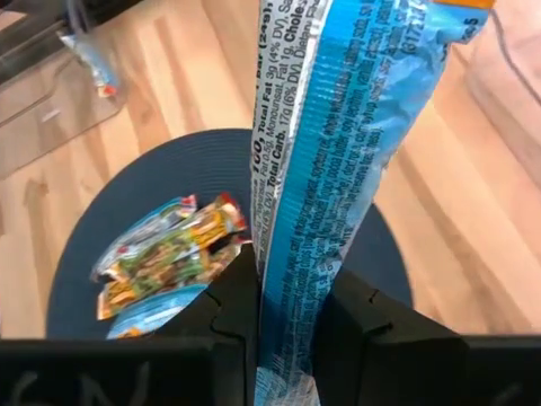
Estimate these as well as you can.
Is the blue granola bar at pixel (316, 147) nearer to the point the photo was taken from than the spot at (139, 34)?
Yes.

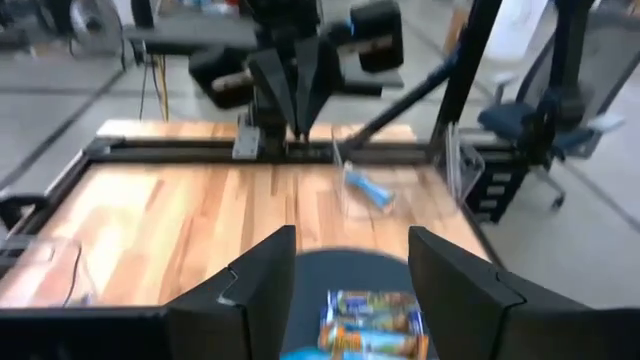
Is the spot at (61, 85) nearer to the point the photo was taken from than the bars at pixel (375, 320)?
No.

